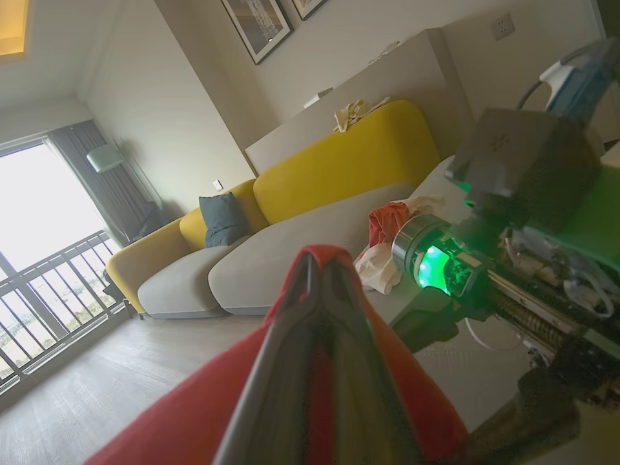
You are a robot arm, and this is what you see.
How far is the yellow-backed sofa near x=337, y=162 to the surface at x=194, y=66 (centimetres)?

I'd say 143.7 centimetres.

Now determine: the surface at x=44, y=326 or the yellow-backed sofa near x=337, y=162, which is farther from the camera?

It's the surface at x=44, y=326.

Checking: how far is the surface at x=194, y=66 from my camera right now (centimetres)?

The depth is 225.2 centimetres.

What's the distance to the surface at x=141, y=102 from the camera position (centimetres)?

It's 281.2 centimetres away.

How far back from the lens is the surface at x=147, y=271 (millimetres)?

About 2735 millimetres from the camera.

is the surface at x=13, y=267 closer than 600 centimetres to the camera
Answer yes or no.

Yes

